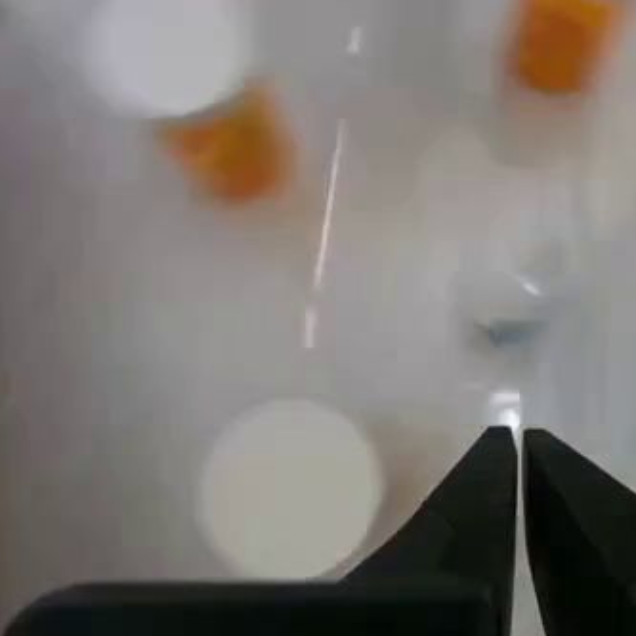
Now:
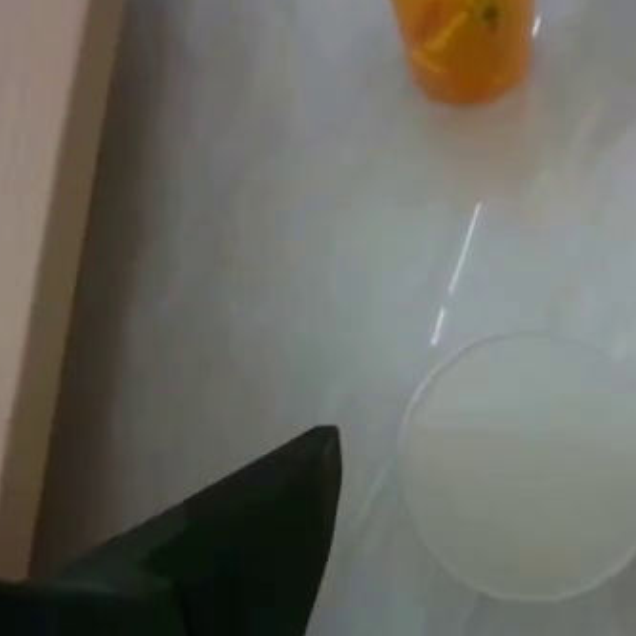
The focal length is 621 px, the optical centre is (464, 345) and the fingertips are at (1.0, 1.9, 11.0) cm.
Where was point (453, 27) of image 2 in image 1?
[219, 142]
